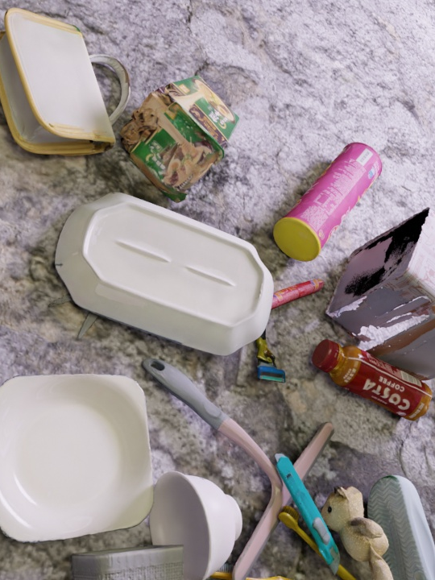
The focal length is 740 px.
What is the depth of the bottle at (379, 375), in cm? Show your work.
Edge pixels: (314, 348), (429, 406)
True span across the view ~ 17.4 cm
Span in the image = sqrt((429 - 314)**2 + (406 - 348)**2) = 129 px
Distance = focal length * true span / span in the image = 740 * 17.4 / 129 = 99.8 cm
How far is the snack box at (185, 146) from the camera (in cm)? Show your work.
Edge pixels: (215, 93), (142, 173)
True span across the view ~ 13.7 cm
Span in the image = sqrt((215 - 142)**2 + (173 - 93)**2) = 108 px
Distance = focal length * true span / span in the image = 740 * 13.7 / 108 = 93.9 cm
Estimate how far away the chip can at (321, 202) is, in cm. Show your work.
Edge pixels: (376, 151), (283, 253)
True span across the view ~ 19.7 cm
Span in the image = sqrt((376 - 283)**2 + (253 - 151)**2) = 138 px
Distance = focal length * true span / span in the image = 740 * 19.7 / 138 = 105.6 cm
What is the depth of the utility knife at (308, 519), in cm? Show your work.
Edge pixels: (277, 453), (337, 568)
True span across the view ~ 15.2 cm
Span in the image = sqrt((337 - 277)**2 + (568 - 453)**2) = 130 px
Distance = focal length * true span / span in the image = 740 * 15.2 / 130 = 86.5 cm
